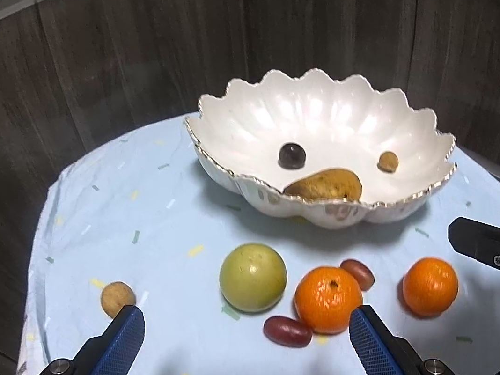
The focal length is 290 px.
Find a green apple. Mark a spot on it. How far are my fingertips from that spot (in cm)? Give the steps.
Where the fingertips would meet: at (246, 304), depth: about 13.1 cm
Green apple: at (253, 271), depth: about 18.2 cm
Ahead = object depth - fingertip depth = 18.2 - 13.1 = 5.1 cm
Right of the fingertips: about 0.4 cm
Down from the fingertips: about -0.8 cm
Distance = sqrt(ahead^2 + right^2 + down^2) = sqrt(5.1^2 + 0.4^2 + (-0.8)^2) = 5.2 cm
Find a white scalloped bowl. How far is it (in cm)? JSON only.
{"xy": [414, 136], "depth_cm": 29.0}
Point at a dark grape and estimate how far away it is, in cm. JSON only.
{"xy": [292, 155], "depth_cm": 28.9}
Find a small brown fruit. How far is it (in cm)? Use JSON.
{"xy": [388, 161], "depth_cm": 28.0}
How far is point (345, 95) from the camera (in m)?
0.35
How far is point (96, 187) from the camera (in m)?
0.31
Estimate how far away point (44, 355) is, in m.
0.17
